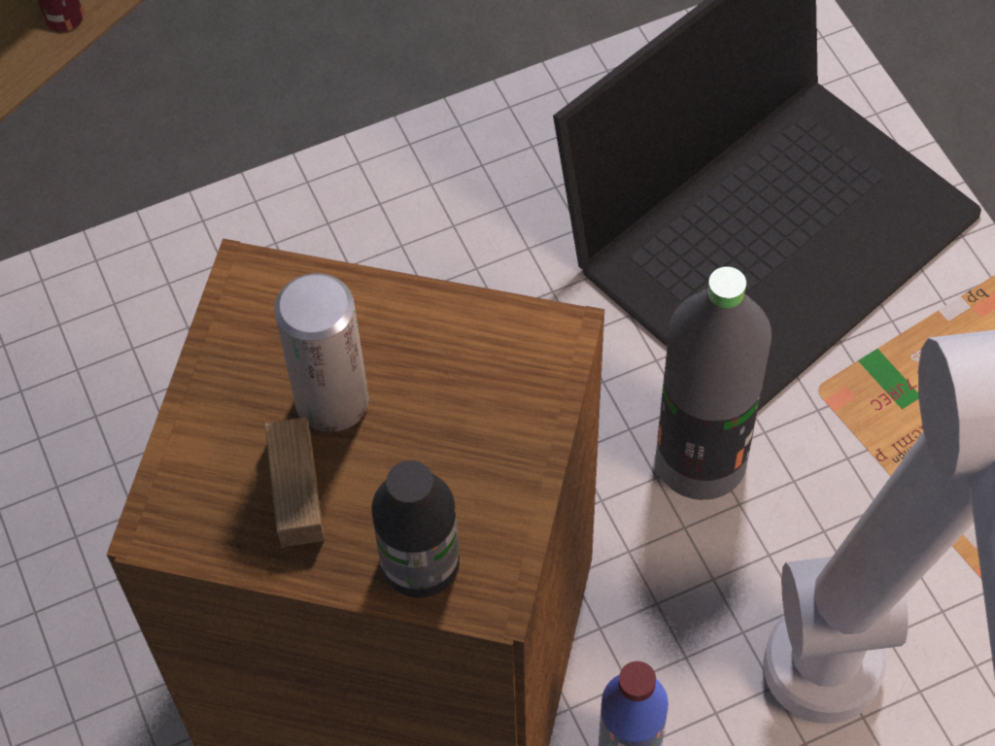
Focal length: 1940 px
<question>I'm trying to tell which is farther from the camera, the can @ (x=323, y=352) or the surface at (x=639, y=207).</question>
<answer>the surface at (x=639, y=207)</answer>
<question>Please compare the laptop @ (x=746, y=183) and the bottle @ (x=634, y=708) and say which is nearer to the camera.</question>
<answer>the bottle</answer>
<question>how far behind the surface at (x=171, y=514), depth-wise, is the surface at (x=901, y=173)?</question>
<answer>about 0.66 meters</answer>
